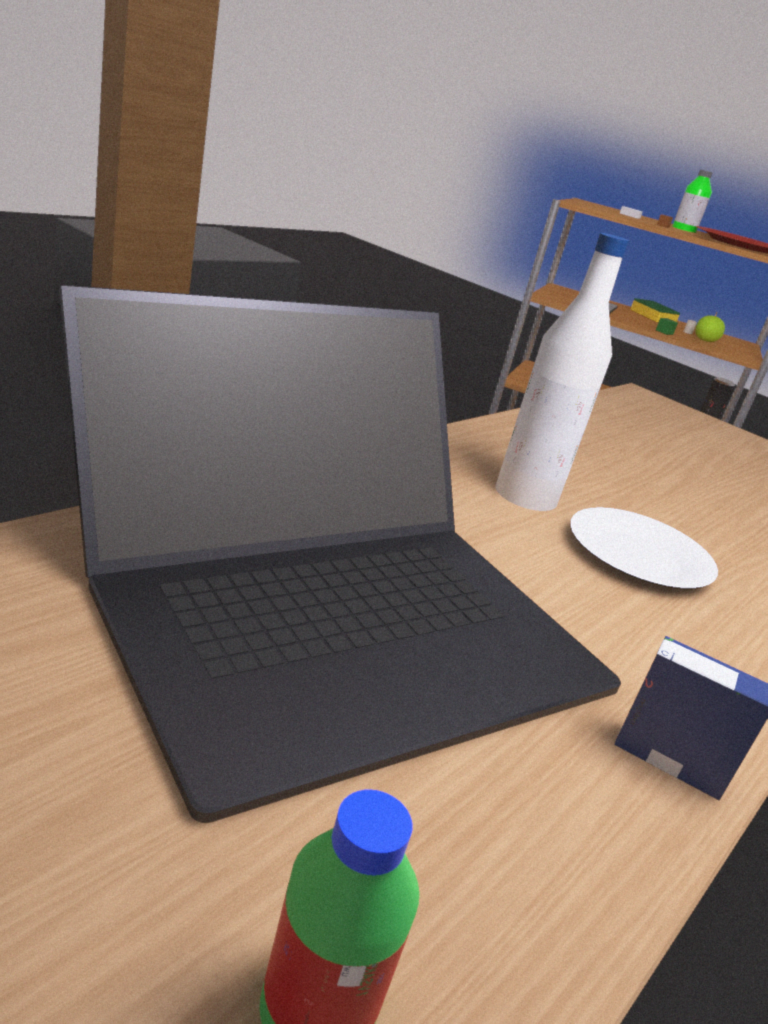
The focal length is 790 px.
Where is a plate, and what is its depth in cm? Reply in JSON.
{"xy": [644, 547], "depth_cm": 87.1}
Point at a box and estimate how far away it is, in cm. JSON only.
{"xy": [695, 717], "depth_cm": 53.5}
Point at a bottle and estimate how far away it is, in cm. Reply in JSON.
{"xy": [562, 388], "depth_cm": 83.8}
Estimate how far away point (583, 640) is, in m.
0.69
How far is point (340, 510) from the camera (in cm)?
71.6
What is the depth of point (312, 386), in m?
0.70
